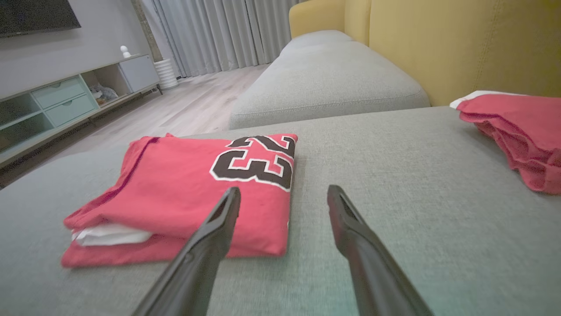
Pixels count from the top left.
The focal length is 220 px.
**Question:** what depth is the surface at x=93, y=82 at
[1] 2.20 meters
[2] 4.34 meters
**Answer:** [1]

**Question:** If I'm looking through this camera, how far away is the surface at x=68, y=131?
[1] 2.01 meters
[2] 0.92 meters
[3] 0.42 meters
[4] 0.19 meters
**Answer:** [1]

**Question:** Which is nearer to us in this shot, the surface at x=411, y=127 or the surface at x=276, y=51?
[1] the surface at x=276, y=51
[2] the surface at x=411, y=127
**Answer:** [2]

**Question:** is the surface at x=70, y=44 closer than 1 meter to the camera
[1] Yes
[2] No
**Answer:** [2]

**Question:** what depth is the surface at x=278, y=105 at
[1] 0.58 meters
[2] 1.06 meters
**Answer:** [1]

